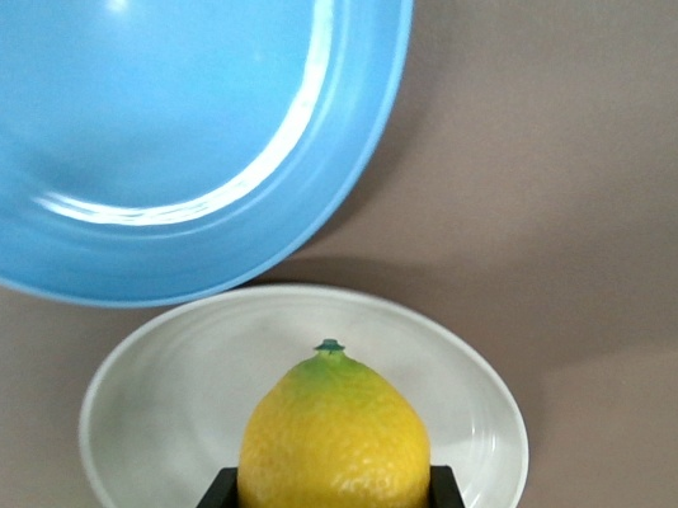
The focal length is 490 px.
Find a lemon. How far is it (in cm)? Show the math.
Position in the image: (335, 447)
Opposite edges: (239, 474), (428, 474)
Span in the image = 428 - 239 = 189 px
Actual span: about 5.4 cm
Distance from the camera = focal length * actual span / span in the image = 490 * 5.4 / 189 = 14.0 cm
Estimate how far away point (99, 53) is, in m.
0.153
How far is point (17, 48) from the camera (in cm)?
15.5
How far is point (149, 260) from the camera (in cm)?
17.5
